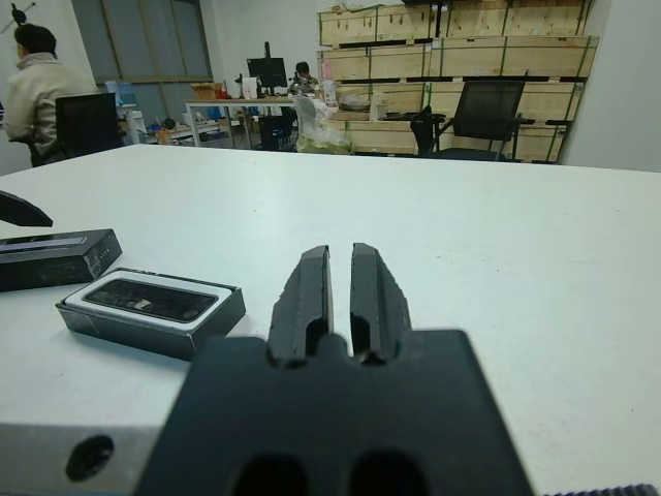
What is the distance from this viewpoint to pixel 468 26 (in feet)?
6.946

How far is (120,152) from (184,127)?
407.9cm

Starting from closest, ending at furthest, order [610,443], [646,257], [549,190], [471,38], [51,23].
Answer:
[610,443], [646,257], [549,190], [471,38], [51,23]

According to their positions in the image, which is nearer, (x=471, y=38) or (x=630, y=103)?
(x=630, y=103)

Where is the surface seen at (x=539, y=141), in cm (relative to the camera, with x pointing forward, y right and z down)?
(216.8, 141.0, -88.3)

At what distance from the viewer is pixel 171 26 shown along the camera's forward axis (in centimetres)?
400.2

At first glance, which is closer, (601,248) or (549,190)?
(601,248)

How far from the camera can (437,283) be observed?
238mm

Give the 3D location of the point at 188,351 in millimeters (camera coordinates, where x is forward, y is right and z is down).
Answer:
(173, -86, 49)

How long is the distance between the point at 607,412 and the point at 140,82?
16.850 ft

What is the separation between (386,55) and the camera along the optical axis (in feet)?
7.584

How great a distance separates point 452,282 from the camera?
0.785 feet

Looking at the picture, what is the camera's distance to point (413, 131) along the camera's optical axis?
2.155m

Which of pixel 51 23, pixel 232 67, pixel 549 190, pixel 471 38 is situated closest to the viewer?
pixel 549 190

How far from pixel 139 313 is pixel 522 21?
9.240ft

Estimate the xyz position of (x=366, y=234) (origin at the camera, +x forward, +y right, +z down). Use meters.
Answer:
(0.321, 0.026, -0.033)

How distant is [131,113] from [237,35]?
190.7 centimetres

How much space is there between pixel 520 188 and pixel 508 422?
0.395 meters

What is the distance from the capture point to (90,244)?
10.11 inches

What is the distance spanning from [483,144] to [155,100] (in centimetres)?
417.1

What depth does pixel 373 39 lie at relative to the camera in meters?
2.318

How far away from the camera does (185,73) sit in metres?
4.314

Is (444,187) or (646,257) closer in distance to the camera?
(646,257)
